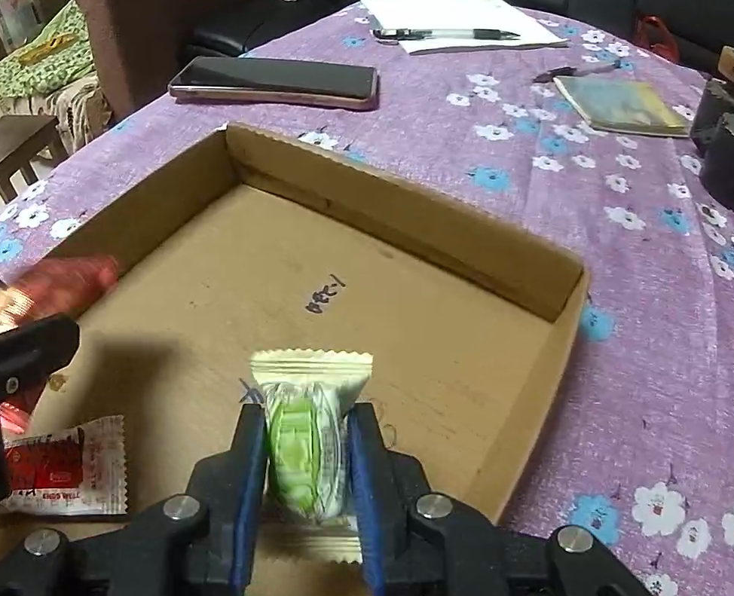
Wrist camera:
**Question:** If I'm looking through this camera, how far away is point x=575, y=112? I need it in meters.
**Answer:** ~0.325 m

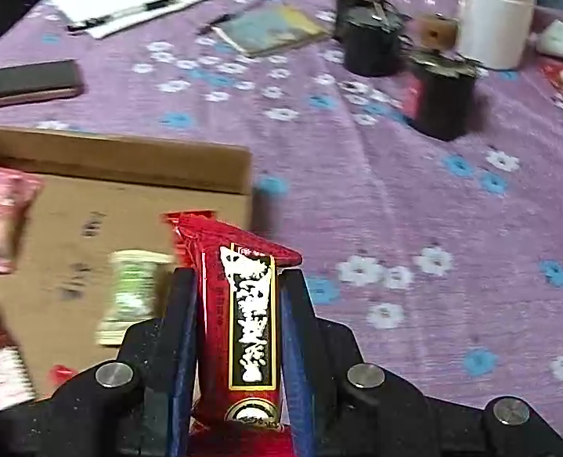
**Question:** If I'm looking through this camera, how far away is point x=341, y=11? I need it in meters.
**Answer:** ~0.481 m

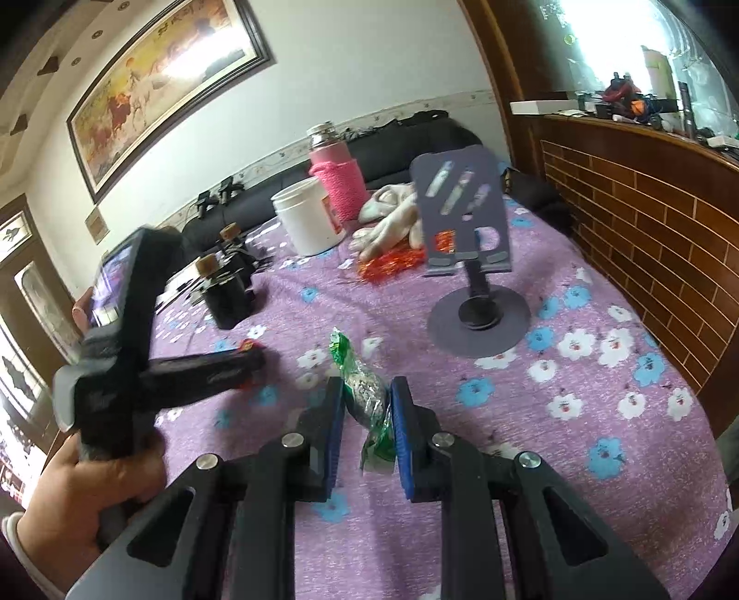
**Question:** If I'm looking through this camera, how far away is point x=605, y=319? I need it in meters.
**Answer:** ~0.137 m

